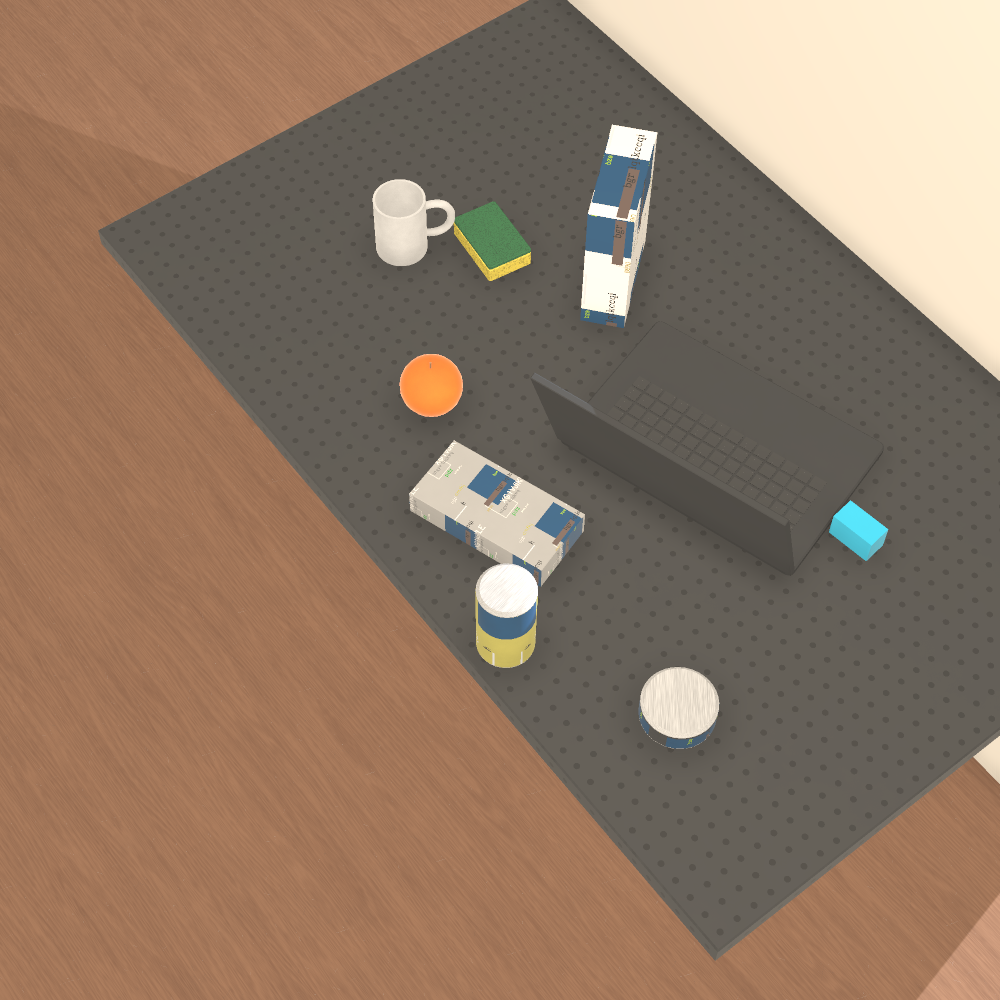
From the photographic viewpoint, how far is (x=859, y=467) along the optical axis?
217.9 cm

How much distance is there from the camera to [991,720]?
2015 mm

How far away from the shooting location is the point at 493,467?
7.035ft

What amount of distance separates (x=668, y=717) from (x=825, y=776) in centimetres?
18.0

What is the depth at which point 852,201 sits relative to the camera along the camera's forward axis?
91.24 inches

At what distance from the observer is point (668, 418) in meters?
2.214

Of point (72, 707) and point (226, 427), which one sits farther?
point (226, 427)

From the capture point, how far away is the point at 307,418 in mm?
2226

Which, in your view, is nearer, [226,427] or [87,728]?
[87,728]

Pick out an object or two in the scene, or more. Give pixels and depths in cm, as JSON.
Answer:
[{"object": "mug", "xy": [405, 221], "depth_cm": 228.6}, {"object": "can", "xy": [678, 707], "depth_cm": 198.2}]

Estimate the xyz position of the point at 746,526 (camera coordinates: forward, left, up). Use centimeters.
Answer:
(202.1, -26.9, -2.9)

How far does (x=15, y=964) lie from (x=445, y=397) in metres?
1.099

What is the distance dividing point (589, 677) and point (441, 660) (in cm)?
88.7

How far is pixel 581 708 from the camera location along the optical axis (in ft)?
6.624

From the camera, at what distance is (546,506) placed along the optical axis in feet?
6.942

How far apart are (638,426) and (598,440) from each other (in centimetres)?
13.7

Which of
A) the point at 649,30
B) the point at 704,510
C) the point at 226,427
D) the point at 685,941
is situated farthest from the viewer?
the point at 226,427

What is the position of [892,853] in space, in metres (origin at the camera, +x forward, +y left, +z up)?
(2.736, -0.580, -0.522)
